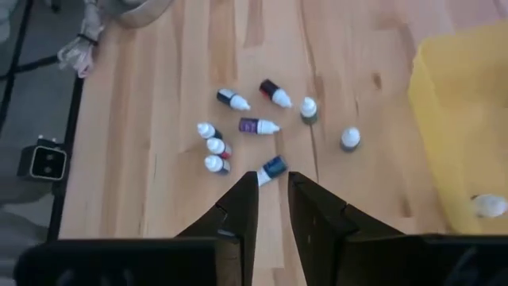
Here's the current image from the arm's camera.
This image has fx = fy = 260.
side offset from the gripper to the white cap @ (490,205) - Right: 18 centimeters
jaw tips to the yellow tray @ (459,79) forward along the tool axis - 19 centimeters
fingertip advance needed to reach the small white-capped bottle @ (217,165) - 17 centimeters
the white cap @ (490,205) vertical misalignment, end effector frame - Down: 7 centimeters
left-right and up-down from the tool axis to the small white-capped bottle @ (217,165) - Left: 5 centimeters, down: 7 centimeters
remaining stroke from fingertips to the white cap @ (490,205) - 8 centimeters
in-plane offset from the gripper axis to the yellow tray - Right: 21 centimeters, up: 2 centimeters
